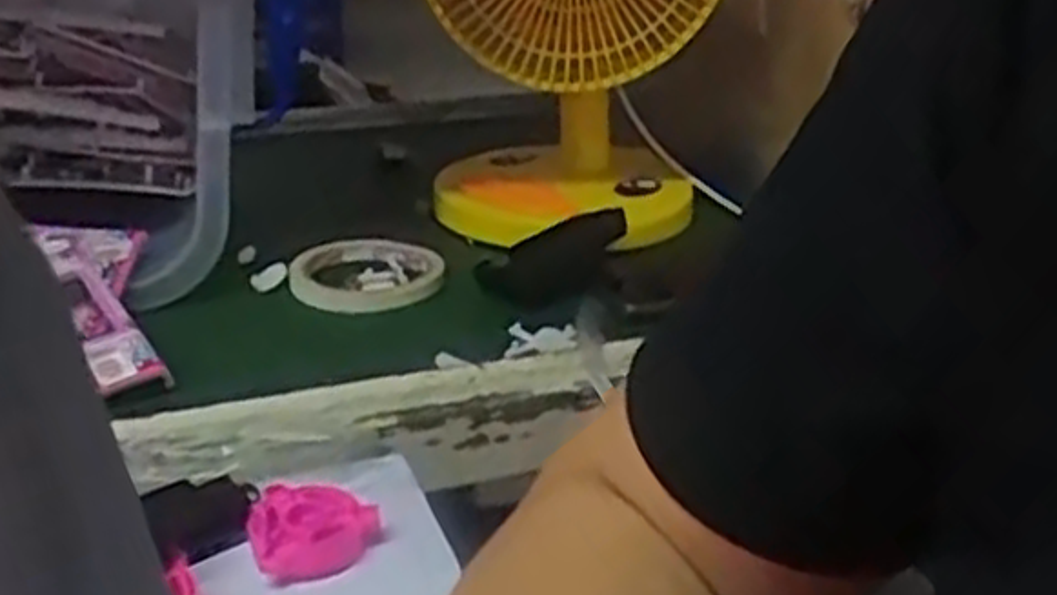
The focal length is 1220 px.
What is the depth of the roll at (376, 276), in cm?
80.2
